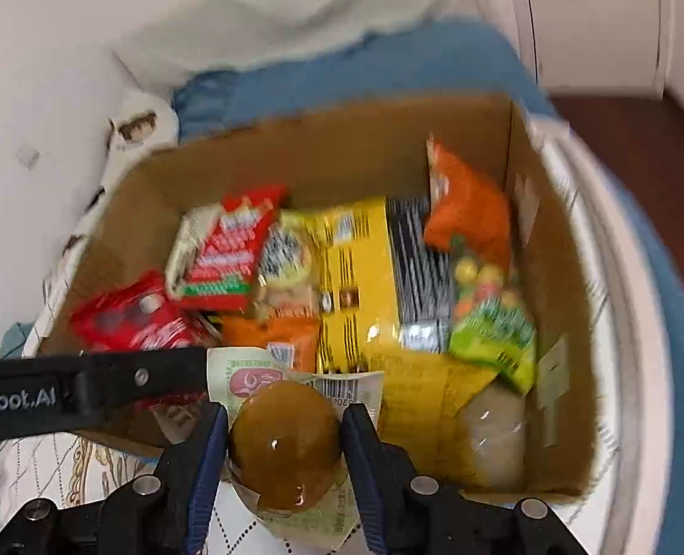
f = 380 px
What's the camera's distance to point column 446, row 414? Reply in plain English. -> I'd estimate 22.4 centimetres.
camera to point column 457, row 343 distance pls
Reply in plain English. -> The depth is 23.1 centimetres.
camera to point column 275, row 322 distance pls
Reply in plain English. -> Around 29.1 centimetres.
